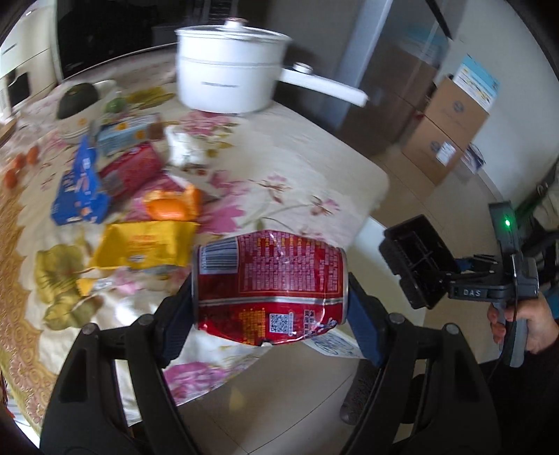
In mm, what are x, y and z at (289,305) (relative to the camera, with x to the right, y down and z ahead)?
(9, 40, 95)

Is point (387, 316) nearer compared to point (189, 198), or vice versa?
point (387, 316)

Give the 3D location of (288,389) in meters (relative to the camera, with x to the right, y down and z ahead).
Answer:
(0.044, 0.398, 0.390)

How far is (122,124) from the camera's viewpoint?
10.71 inches

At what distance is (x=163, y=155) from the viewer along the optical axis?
0.25m

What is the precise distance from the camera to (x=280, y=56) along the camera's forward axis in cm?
33.5

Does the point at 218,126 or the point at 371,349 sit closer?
the point at 371,349

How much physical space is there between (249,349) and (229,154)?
10.84 inches

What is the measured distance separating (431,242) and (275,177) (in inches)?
10.18

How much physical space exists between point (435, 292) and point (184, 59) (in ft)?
1.76

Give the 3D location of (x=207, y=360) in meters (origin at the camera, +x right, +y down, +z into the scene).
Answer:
(-0.062, 0.138, 0.173)

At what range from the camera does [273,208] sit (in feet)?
0.91

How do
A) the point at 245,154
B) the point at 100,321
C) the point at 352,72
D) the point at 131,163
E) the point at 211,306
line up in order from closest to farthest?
the point at 211,306 < the point at 100,321 < the point at 131,163 < the point at 245,154 < the point at 352,72

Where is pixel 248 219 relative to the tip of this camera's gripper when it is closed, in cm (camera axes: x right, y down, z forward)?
(-2.6, -3.5, 12.9)

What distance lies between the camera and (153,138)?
1.002 ft

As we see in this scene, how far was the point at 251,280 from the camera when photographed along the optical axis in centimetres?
9.8

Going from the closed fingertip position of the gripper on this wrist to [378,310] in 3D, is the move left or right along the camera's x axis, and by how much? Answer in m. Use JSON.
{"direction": "right", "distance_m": 0.047}

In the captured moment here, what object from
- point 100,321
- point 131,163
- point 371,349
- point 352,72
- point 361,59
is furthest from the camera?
point 352,72

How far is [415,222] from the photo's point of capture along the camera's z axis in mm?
268

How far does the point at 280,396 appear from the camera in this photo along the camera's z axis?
1.237 feet

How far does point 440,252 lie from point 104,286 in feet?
1.44

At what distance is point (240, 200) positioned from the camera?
0.904 feet

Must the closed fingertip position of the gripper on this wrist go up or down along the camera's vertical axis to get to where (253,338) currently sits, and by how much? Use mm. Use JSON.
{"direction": "down", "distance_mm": 22}

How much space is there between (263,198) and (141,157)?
17.0 centimetres

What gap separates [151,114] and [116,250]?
9.60 inches

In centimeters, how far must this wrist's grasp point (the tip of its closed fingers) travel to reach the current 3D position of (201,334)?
11.0
